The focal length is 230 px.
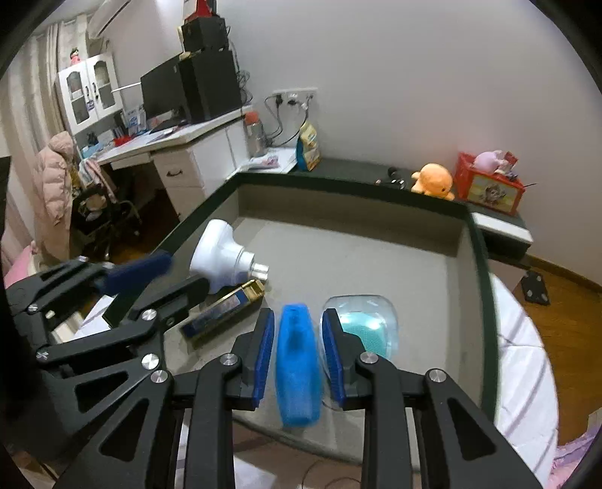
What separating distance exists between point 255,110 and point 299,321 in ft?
4.289

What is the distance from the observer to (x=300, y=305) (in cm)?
18.1

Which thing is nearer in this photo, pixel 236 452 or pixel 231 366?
pixel 231 366

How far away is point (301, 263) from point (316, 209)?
0.072 m

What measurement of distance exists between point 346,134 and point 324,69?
14.38 inches

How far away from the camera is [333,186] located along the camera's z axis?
241 mm

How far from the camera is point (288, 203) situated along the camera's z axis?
272 millimetres

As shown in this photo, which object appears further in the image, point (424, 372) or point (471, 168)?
point (471, 168)

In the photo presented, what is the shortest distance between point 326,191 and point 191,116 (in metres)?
1.051

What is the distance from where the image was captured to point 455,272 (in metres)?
0.192

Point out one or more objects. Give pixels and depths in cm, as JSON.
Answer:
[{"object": "blue case", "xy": [297, 361], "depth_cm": 13.0}]

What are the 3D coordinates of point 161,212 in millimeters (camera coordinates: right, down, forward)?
(-1215, -407, 1813)

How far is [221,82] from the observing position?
0.856 metres

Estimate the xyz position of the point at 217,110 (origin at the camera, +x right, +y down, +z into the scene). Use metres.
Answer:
(-0.385, -0.718, 0.921)

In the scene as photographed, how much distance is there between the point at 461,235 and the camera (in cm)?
19.8

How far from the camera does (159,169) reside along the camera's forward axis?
3.105 feet

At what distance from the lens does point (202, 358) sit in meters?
0.168

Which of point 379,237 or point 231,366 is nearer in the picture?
point 231,366
